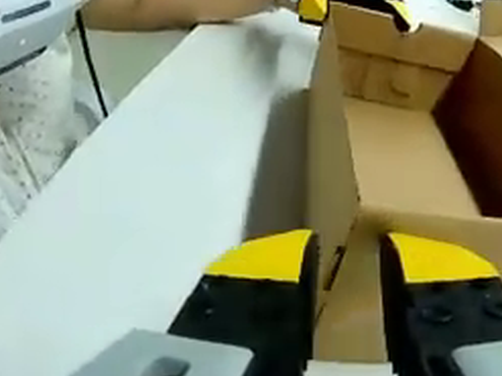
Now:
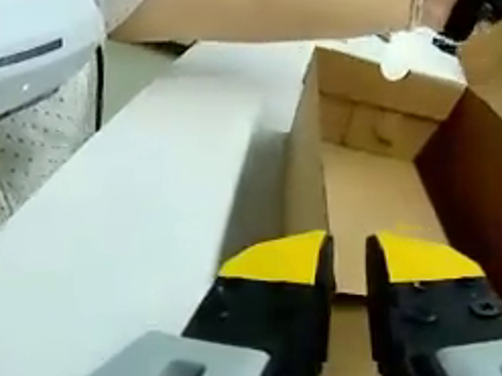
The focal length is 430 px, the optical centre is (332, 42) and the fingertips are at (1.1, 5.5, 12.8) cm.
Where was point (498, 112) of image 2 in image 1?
out of view
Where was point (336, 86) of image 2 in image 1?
[353, 41]
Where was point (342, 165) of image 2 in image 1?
[363, 117]
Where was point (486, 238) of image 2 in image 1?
[501, 176]
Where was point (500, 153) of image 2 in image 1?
out of view
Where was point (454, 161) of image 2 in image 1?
[469, 109]
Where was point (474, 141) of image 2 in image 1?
[487, 89]
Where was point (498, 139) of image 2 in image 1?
out of view
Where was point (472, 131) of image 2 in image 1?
[485, 80]
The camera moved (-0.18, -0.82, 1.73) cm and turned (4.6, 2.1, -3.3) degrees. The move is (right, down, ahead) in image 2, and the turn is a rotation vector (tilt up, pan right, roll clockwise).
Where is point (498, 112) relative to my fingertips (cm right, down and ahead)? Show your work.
Same point in image 1: out of view, so can't triangulate
Depth: about 34.6 cm
Right of the camera: about 14.3 cm
Down from the camera: about 6.0 cm
From the fingertips = (right, down, depth) - fingertips = (14.3, 6.0, 34.6) - (1.1, 5.5, 12.8) = (13.2, 0.5, 21.8) cm
Would closing now pinch that exact spot? no
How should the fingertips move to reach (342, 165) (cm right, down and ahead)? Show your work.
Same point in image 1: (363, 117)
Lens distortion: too large to triangulate
Depth: about 37.2 cm
Right of the camera: about 0.9 cm
Down from the camera: about 11.0 cm
From the fingertips = (right, down, depth) - fingertips = (0.9, 11.0, 37.2) - (1.1, 5.5, 12.8) = (-0.2, 5.5, 24.4) cm
Would closing now pinch that exact spot? no
